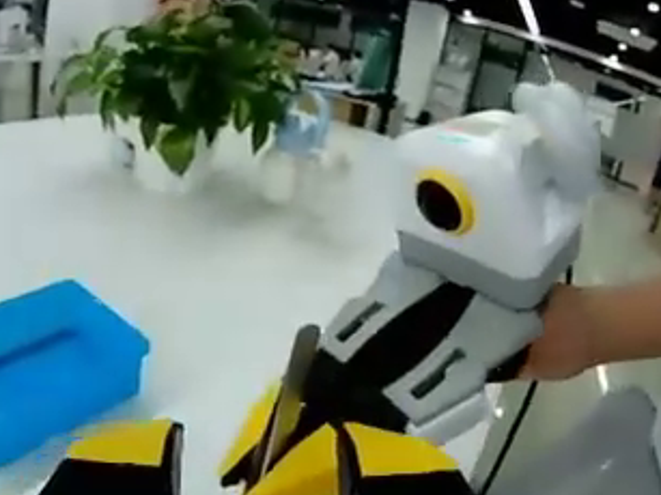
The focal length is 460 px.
Is it the container seen at (35,407) or pixel (108,347) that's farther from the camera?
pixel (108,347)
Depth of pixel (173,78) from the viewer, in centimeters? Roughly is fine.
57 cm
What margin of depth does pixel (78,74) have over pixel (543,149), in centimeters? Roughly is fine.
45 cm
Let me know the depth of pixel (382,95). (Unit: centimeters) Roughly is fine.
196 cm
I'd like the distance from the camera to pixel (91,80). (Unit: centimeters) Roughly is fine.
60 cm
If I drew a straight line from pixel (108,347) to the container seen at (35,407), how long would it be, in centimeters? Roughly is fine.
12 cm
